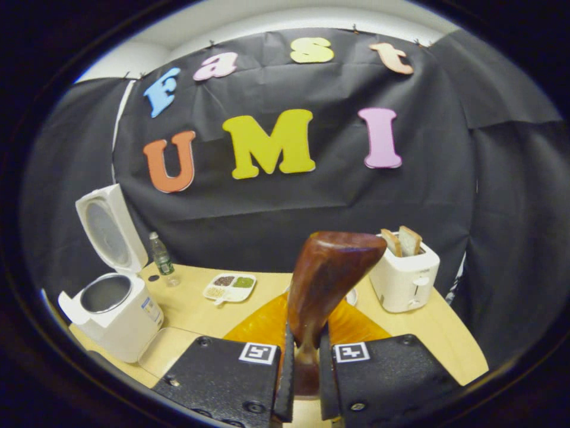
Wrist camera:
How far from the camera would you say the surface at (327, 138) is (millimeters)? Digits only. 686
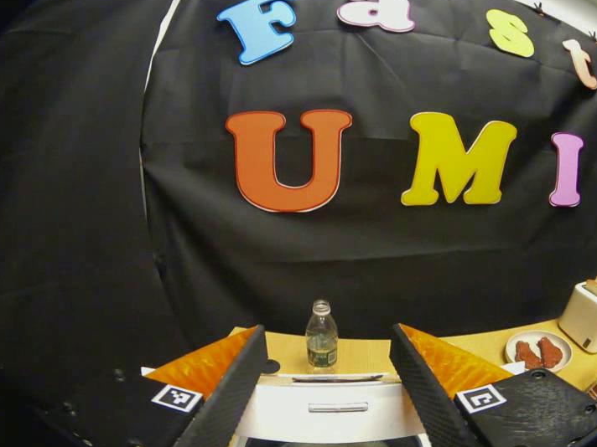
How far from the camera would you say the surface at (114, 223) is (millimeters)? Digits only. 546
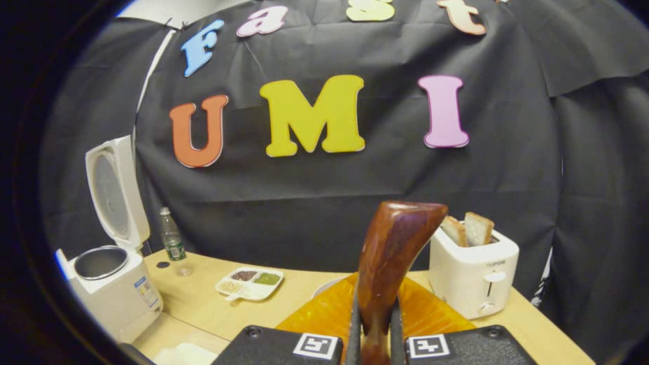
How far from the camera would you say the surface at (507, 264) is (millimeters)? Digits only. 240
